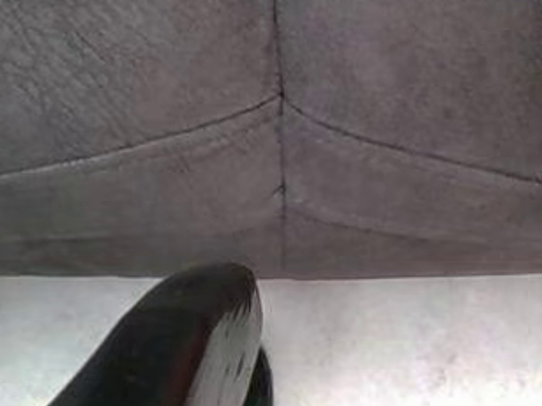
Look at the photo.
Query: Give the depth of pixel [110, 387] relative to the camera. (in cm) Leave out the unit.
Result: 6.8
Query: How far off is pixel [110, 387] from pixel [73, 11], in cm? Leave out the unit.
Result: 20.1
Query: What is the depth value of pixel [205, 299], in cm? Leave out the unit.
Result: 8.4
Query: Of pixel [301, 332] and pixel [119, 168], which lies nearer to the camera?
Result: pixel [119, 168]
Query: Can you tell how far pixel [73, 11] is from the camera, in cm? Leave out the unit.
Result: 24.5
Query: What is the distance between pixel [205, 299] and pixel [463, 2], measured point to point, in cm? Leave out the unit.
Result: 18.7
